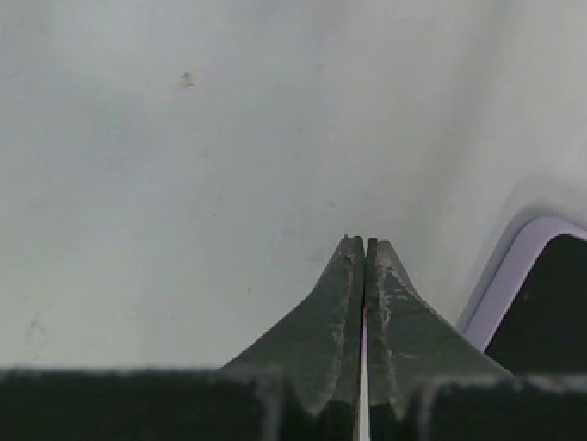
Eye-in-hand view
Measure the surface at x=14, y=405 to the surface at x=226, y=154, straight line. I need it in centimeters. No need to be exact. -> Approximately 14 cm.
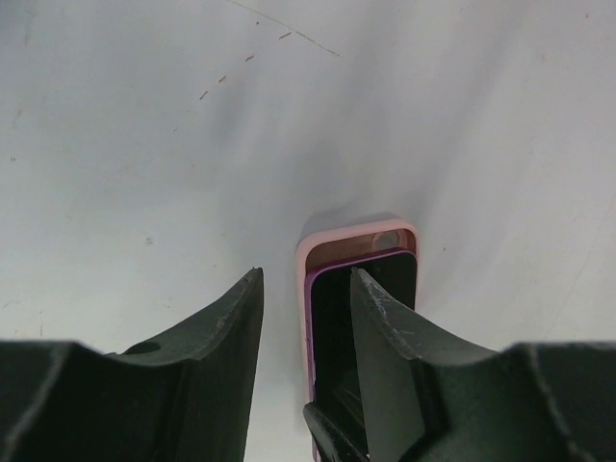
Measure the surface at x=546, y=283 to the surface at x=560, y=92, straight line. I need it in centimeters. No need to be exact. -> Approximately 14 cm.
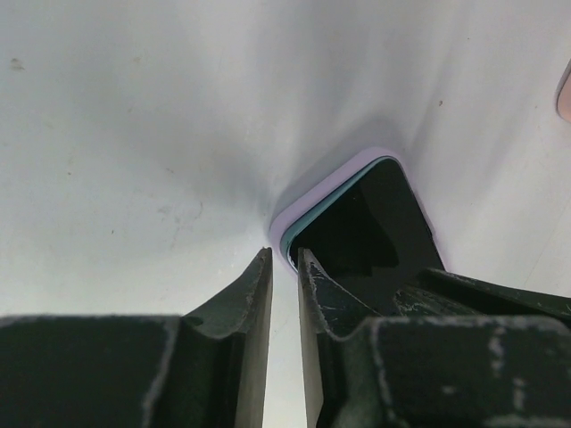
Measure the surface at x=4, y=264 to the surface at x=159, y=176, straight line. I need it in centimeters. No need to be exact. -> Approximately 6 cm.
